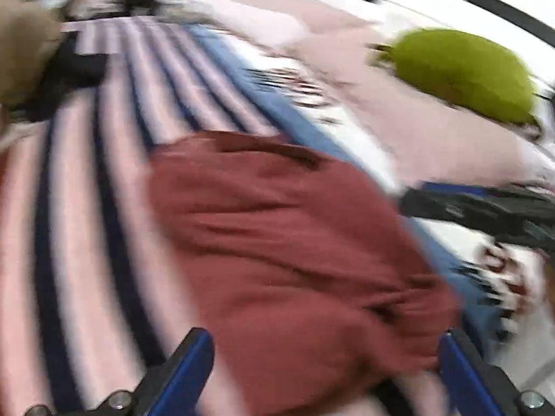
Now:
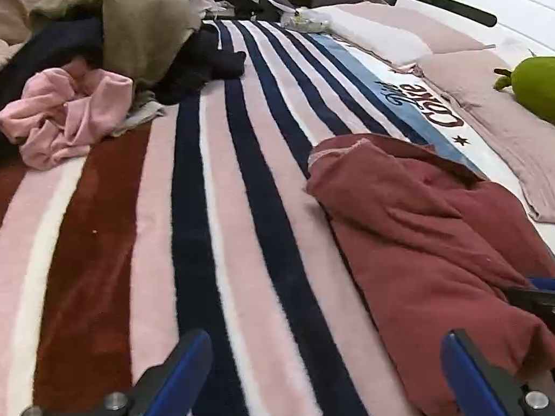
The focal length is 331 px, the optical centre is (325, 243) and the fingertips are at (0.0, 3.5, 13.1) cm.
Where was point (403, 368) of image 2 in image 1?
[240, 378]
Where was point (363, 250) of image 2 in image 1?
[190, 259]
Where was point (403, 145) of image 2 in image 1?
[241, 139]
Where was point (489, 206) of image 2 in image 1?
[335, 190]
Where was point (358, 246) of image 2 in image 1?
[191, 255]
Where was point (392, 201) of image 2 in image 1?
[206, 206]
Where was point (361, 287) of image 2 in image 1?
[195, 297]
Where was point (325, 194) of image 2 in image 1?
[159, 205]
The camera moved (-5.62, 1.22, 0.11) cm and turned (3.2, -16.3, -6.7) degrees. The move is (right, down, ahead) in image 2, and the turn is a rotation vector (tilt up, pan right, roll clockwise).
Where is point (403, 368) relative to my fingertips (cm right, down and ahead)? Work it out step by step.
In image 1: (240, 378)
Lens distortion: too large to triangulate
Estimated depth: about 19.8 cm
Right of the camera: about 5.0 cm
Down from the camera: about 8.1 cm
From the fingertips = (right, down, depth) - fingertips = (5.0, 8.1, 19.8) - (0.0, 3.5, 13.1) = (5.0, 4.6, 6.7) cm
Between the fingers? no
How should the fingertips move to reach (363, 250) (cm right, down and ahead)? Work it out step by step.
In image 1: (190, 259)
Lens distortion: too large to triangulate
Estimated depth: about 25.4 cm
Right of the camera = (x - centre x) * depth / focal length = (363 - 325) * 25.4 / 331 = 2.9 cm
Down from the camera = (y - centre y) * depth / focal length = (250 - 243) * 25.4 / 331 = 0.5 cm
From the fingertips = (right, down, depth) - fingertips = (2.9, 0.5, 25.4) - (0.0, 3.5, 13.1) = (2.9, -3.0, 12.3) cm
Between the fingers? no
